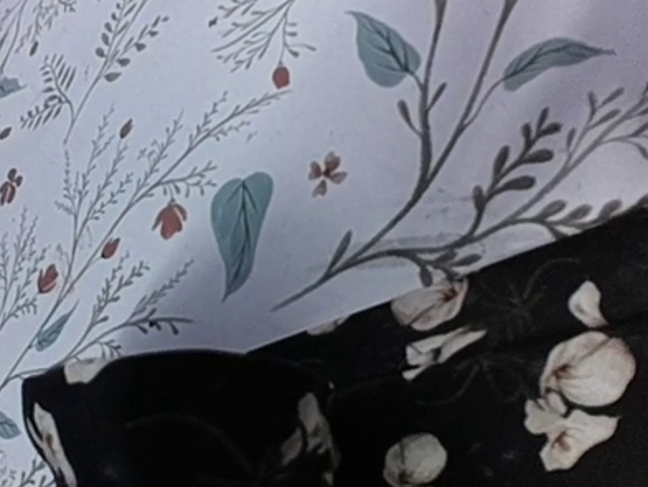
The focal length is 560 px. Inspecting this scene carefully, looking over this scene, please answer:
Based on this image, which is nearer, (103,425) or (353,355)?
(103,425)

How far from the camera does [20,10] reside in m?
0.274

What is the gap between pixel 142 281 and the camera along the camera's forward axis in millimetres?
155

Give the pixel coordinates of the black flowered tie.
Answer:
(576, 377)

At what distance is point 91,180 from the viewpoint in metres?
0.182

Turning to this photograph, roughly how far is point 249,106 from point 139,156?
43 mm

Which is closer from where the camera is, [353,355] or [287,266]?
[353,355]

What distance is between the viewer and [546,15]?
127 millimetres

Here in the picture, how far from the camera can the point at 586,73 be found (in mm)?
118

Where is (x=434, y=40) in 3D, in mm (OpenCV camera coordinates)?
(30, -52, 139)

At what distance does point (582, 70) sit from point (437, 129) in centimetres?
3.8

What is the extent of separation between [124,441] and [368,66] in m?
0.113

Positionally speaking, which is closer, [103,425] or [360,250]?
[103,425]

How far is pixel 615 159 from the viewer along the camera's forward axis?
10.9 cm

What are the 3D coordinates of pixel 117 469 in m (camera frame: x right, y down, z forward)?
(-0.026, 0.030, 0.066)

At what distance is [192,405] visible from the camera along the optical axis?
72 millimetres

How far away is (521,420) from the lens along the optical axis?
9.1 cm

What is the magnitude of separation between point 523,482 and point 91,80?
0.204 m
